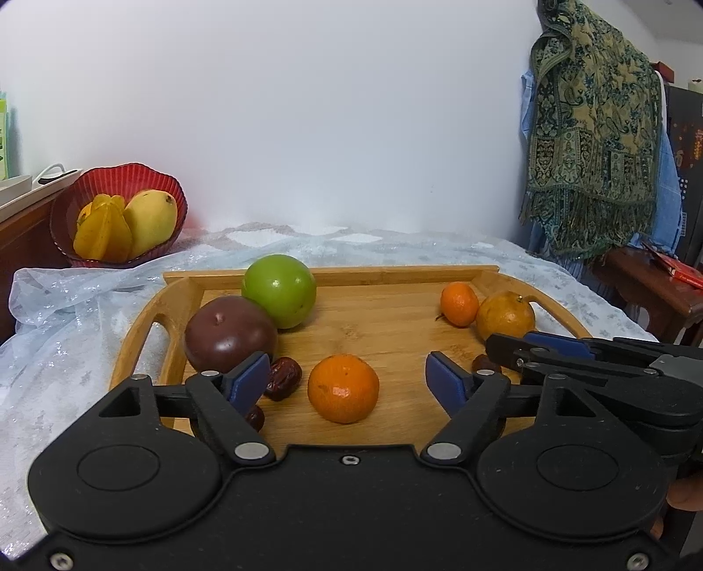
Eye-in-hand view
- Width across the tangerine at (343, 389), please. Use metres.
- 0.042 metres
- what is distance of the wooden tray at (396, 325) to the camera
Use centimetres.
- 28.4 centimetres
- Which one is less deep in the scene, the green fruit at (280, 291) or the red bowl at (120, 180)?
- The green fruit
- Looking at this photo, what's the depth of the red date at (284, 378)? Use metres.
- 0.195 metres
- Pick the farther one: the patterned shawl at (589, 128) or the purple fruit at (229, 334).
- The patterned shawl
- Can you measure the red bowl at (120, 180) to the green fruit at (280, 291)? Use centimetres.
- 41.0 centimetres
